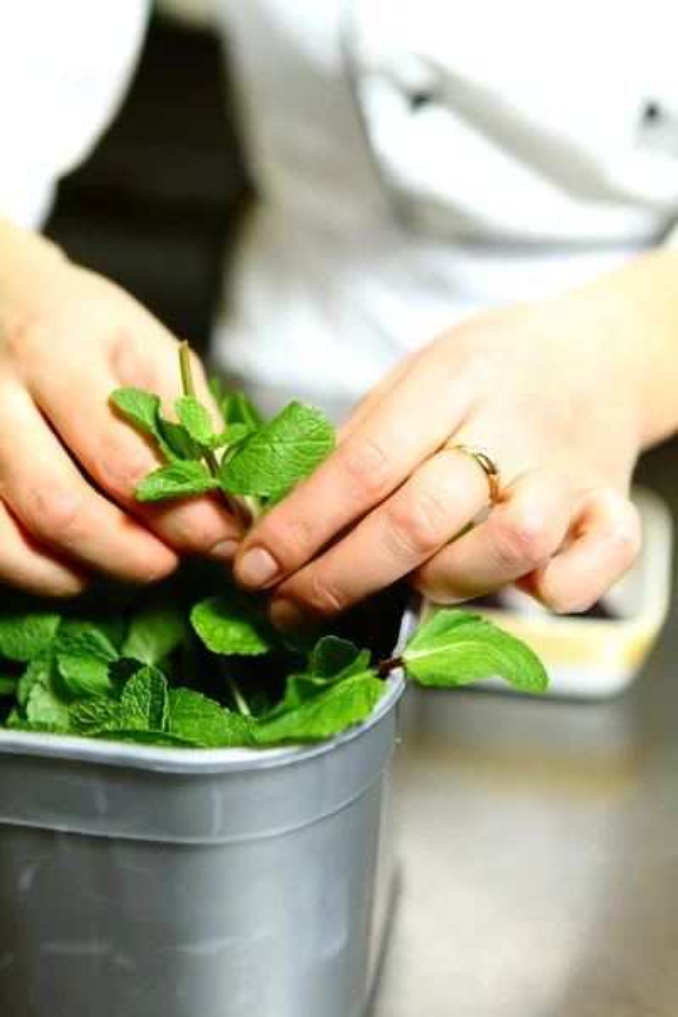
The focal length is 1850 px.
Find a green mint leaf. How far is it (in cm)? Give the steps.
Location: (470, 653)
Edges: (409, 643), (543, 666)
Size in pixels = √((543 - 409)² + (666 - 643)²) = 136 px
Real size ≈ 4.3 cm
Depth = focal length · real size / size in pixels = 1850 · 4.3 / 136 = 58.5 cm
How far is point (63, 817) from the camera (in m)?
0.56
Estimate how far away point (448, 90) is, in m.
0.87
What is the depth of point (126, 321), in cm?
67.9
